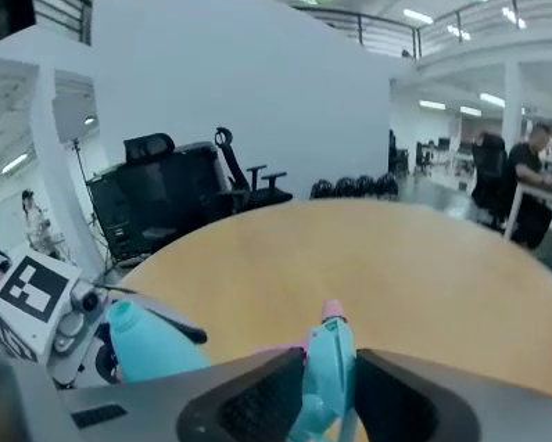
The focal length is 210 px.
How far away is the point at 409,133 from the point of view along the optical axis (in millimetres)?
3694

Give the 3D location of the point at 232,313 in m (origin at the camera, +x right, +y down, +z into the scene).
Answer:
(-0.073, 0.143, 0.312)

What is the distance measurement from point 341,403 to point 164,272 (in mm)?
482

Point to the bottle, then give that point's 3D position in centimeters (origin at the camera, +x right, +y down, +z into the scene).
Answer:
(149, 338), at (-9.8, 8.2, 13.5)

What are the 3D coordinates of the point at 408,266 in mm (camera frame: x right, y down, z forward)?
(249, 84, 337)

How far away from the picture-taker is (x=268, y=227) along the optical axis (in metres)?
0.603

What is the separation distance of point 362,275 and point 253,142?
2.377m

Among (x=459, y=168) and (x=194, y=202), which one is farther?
(x=459, y=168)

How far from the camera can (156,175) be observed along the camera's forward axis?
1409 mm

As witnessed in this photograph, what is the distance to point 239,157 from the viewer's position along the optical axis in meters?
2.472

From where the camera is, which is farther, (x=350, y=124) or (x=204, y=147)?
(x=350, y=124)

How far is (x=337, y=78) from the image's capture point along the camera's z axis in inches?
93.43

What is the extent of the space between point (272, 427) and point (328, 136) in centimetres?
282.8

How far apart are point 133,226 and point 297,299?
5.086ft

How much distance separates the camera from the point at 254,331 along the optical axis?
0.271m

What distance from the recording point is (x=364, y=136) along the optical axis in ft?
8.596

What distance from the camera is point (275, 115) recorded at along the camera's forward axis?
7.889 ft

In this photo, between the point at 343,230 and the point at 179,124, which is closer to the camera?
the point at 343,230
